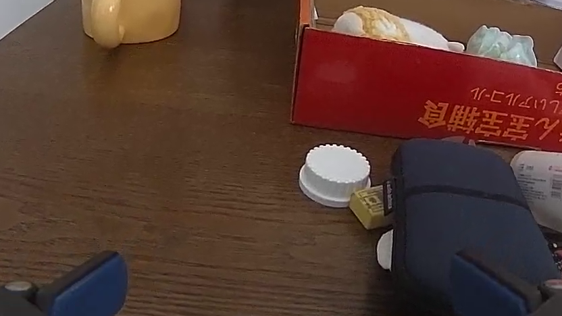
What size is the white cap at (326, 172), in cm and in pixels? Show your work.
Real span ≈ 3.6 cm
Opposite edges: (304, 163), (364, 187)
Apparent span = √((364 − 304)² + (187 − 163)²) = 65 px
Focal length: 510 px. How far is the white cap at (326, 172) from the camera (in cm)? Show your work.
Depth = focal length × real span / apparent span = 510 × 3.6 / 65 = 28.2 cm
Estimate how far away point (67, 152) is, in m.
0.288
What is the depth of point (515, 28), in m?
0.525
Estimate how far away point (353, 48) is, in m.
0.311
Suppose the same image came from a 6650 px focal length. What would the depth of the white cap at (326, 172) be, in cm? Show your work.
Depth = focal length × real span / apparent span = 6650 × 3.6 / 65 = 368.3 cm
